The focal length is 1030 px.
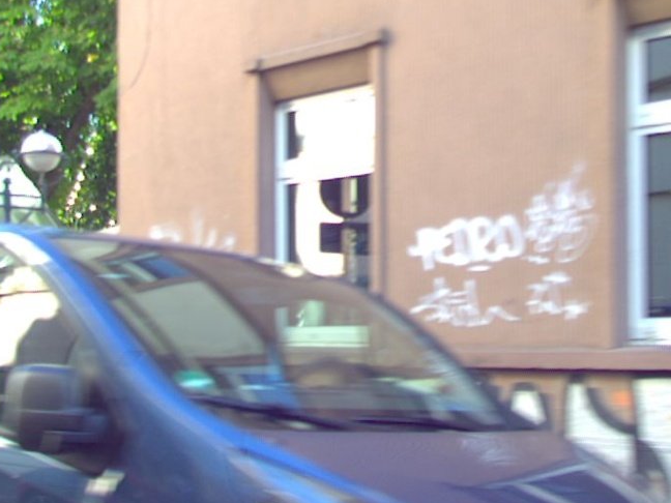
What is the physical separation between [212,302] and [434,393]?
802 mm

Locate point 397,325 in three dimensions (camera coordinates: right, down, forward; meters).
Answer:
(0.23, 0.27, 3.81)

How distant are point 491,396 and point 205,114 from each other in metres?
5.31

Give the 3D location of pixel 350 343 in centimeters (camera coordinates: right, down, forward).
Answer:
(5, 29, 336)

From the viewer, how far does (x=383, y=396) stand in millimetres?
3097

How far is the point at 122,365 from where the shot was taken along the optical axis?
2682 millimetres

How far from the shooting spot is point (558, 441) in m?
3.75

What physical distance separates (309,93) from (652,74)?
2.66m

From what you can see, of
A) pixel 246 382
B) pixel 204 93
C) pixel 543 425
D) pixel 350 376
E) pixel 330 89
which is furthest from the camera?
pixel 204 93

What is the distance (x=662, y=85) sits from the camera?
6.79m

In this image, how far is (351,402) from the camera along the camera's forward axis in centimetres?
305

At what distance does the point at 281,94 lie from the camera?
8.21m

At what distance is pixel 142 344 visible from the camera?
275 cm

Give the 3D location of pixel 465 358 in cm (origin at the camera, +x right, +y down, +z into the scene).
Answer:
(50, 41, 400)

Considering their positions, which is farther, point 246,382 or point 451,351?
point 451,351

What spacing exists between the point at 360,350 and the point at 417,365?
0.27 m

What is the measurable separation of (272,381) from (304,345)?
6.9 inches

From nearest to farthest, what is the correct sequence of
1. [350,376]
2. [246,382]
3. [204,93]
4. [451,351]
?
[246,382] < [350,376] < [451,351] < [204,93]

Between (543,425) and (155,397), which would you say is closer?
(543,425)

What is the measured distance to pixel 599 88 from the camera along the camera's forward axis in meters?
6.39

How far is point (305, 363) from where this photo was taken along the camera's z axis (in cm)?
308

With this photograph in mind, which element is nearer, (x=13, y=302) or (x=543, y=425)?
(x=13, y=302)

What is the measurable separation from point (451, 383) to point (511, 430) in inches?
10.6
